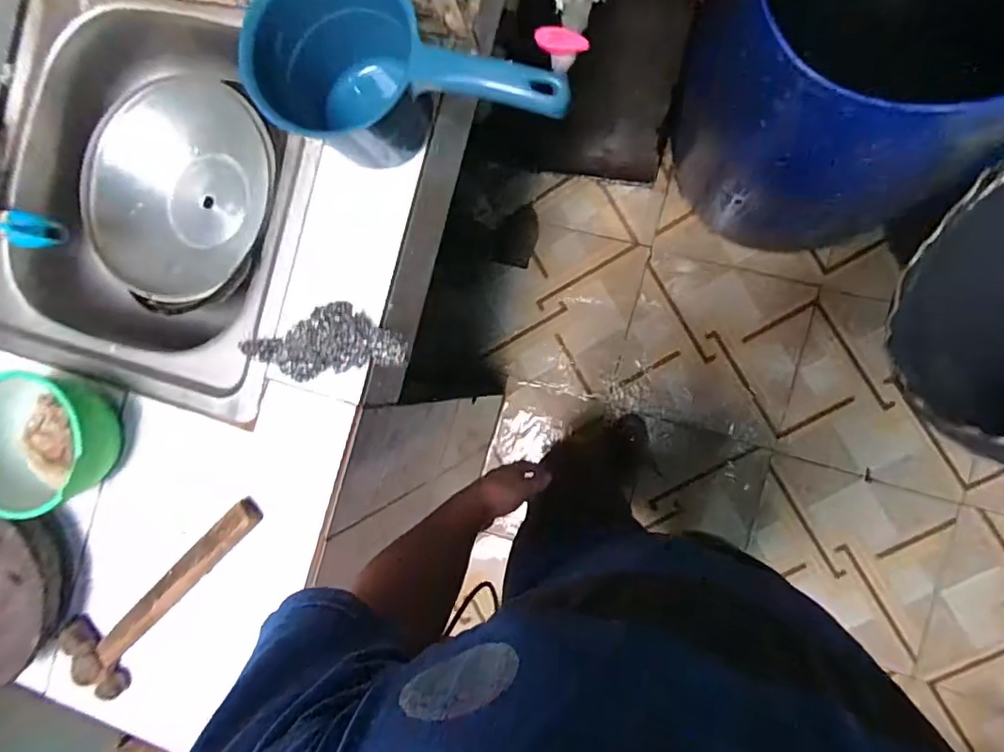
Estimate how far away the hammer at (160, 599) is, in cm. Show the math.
Edges: (251, 497), (94, 694)
Physical size across the line of sight ≈ 25.1 cm
Apparent size = sqrt((251 - 94)^2 + (694 - 497)^2) = 252 px
Focal length ≈ 560 px
Depth = focal length * physical size / apparent size = 560 * 25.1 / 252 = 55.8 cm
